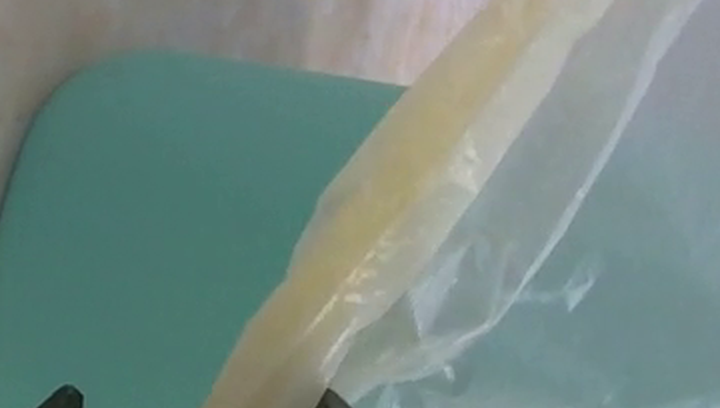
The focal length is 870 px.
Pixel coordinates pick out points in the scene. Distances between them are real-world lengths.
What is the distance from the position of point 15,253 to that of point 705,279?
18.1 cm

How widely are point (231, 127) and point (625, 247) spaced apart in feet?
0.332

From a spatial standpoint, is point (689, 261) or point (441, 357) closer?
point (441, 357)

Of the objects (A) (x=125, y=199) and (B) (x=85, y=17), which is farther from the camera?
(B) (x=85, y=17)

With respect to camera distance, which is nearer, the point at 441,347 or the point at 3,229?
the point at 441,347

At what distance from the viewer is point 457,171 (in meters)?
0.153

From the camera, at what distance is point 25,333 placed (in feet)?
0.767

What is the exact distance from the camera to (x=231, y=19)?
345mm

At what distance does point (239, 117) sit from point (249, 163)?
1.7 cm

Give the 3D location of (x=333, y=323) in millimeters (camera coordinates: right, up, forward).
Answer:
(-5, -19, 140)

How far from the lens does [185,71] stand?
0.839ft

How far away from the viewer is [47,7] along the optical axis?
0.249 meters

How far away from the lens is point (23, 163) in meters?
0.247

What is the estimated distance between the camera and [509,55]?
0.527ft

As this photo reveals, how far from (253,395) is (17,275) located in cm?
13.0

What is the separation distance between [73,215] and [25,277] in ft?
0.078

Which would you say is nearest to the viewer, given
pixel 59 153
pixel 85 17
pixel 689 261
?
pixel 689 261

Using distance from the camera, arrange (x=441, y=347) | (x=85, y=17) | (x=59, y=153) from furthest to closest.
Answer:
(x=85, y=17) → (x=59, y=153) → (x=441, y=347)

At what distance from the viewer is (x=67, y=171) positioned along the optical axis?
24.1 cm

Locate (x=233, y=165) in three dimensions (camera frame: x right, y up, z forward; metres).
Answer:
(-0.033, 0.010, 0.226)

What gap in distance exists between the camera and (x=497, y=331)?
7.17 inches

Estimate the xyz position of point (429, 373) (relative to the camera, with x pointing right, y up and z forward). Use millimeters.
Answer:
(13, -33, 171)

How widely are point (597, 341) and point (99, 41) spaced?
17.5 centimetres
